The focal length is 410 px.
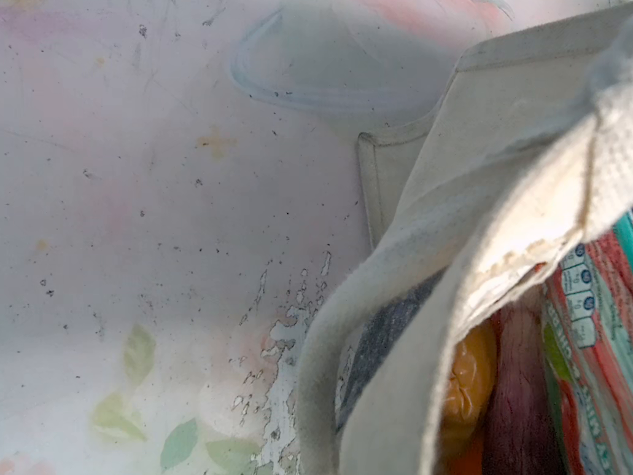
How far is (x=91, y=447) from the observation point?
24.9cm

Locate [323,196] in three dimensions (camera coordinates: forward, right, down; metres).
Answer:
(0.307, 0.008, -0.027)

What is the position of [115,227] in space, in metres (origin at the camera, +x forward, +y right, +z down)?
(0.281, -0.117, -0.005)

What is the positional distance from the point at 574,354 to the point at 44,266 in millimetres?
284

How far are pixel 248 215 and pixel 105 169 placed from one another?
3.39 inches

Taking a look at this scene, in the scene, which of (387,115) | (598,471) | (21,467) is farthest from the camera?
(387,115)

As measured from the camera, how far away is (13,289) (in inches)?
10.44

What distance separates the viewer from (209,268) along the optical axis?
28.2cm

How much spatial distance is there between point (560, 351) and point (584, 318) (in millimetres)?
22

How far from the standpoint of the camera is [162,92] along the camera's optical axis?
308 mm

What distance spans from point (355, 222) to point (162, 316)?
0.445ft

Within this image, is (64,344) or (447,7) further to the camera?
(447,7)

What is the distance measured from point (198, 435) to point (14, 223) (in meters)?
0.153

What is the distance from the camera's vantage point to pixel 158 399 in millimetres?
259

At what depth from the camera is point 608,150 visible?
0.054 m

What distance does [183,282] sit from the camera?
278 millimetres

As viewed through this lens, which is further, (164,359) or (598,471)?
(164,359)

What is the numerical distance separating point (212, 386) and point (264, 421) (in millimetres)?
37

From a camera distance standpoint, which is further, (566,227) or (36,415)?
(36,415)

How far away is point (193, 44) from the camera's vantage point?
0.321m

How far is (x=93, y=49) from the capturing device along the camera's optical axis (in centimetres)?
30.9

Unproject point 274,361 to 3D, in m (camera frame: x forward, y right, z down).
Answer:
(0.272, -0.024, 0.075)

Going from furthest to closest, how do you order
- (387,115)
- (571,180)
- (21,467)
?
1. (387,115)
2. (21,467)
3. (571,180)
